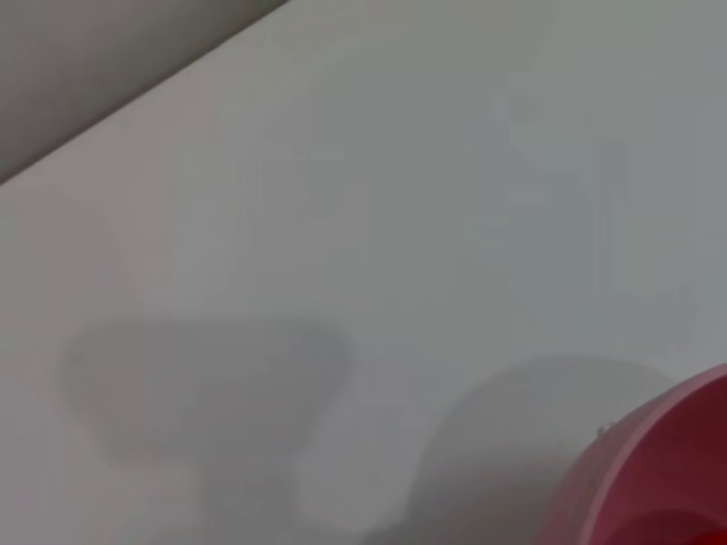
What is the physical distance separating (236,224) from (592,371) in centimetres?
15.5

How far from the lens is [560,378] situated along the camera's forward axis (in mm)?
268

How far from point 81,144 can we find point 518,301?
201 mm

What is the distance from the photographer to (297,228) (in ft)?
0.958

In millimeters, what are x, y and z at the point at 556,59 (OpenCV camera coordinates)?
(98, -106, 342)

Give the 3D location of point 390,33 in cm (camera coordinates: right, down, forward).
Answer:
(1.7, -12.0, 34.6)

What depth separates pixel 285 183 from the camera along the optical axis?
0.992 feet

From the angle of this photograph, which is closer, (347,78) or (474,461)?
(474,461)

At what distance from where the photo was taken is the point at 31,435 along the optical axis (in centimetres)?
24.9

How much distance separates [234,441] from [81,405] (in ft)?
0.189

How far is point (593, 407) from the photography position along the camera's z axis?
263mm

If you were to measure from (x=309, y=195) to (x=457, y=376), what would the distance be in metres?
0.100

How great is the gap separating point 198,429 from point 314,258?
0.082 meters

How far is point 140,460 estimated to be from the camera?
0.247m

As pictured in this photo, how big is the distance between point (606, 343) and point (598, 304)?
0.017 m

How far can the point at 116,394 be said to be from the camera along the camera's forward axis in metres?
0.257

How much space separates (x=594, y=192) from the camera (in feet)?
1.010

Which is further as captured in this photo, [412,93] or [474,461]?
[412,93]

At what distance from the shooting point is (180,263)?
28.2 cm

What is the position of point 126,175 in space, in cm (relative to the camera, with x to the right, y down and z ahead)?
(-9.9, -4.3, 30.1)

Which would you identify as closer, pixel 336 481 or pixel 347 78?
pixel 336 481
